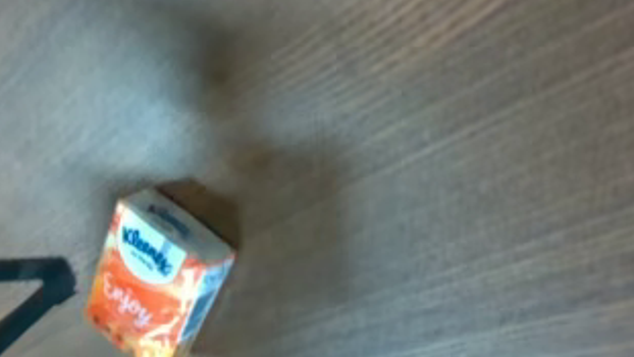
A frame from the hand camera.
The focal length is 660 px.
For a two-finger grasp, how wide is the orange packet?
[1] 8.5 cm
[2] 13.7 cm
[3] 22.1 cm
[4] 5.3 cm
4
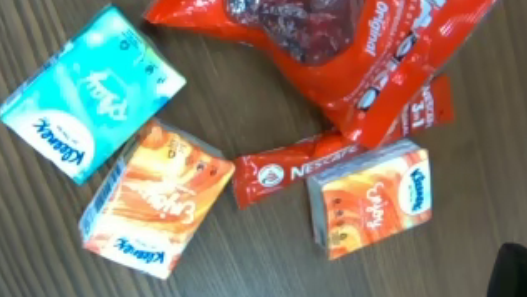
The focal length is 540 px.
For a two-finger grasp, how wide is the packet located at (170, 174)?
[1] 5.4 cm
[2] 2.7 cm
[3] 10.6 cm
1
